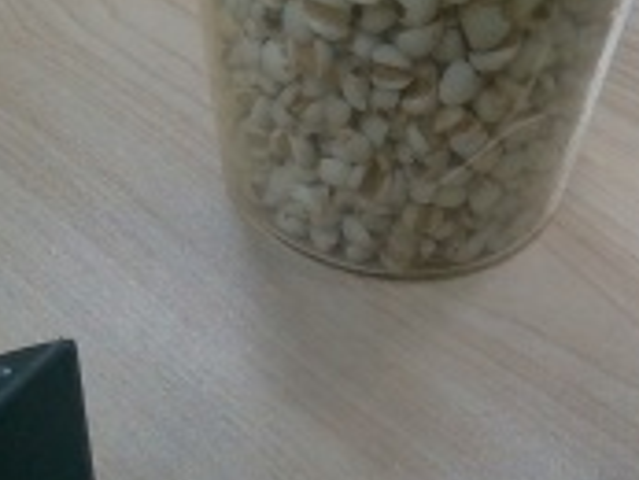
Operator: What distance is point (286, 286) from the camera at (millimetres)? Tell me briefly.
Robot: Roughly 146 millimeters.
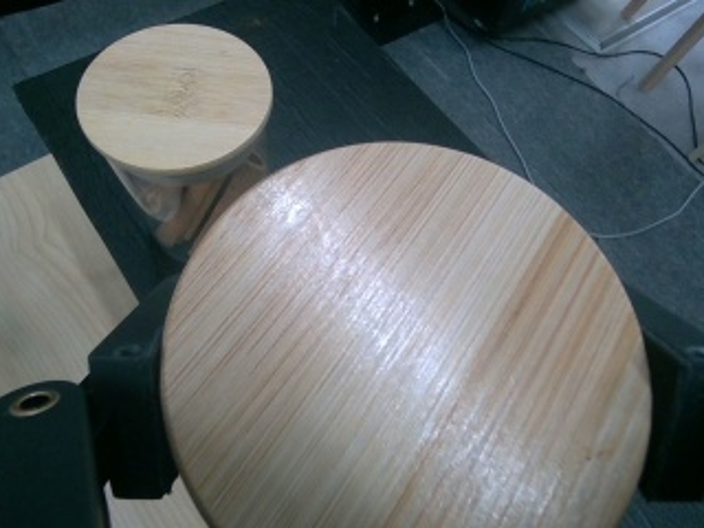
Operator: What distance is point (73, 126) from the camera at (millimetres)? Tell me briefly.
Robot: Roughly 266 millimeters.
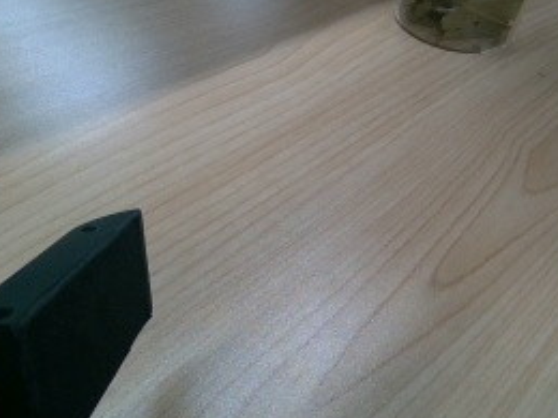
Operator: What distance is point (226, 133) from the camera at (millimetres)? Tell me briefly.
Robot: Roughly 206 millimeters.
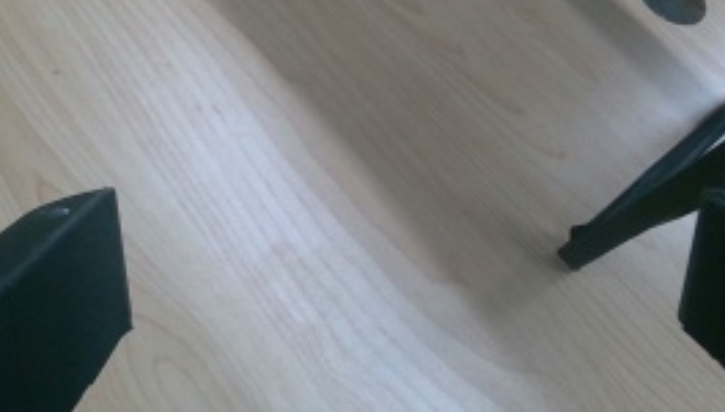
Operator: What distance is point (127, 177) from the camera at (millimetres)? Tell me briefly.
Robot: Roughly 278 millimeters.
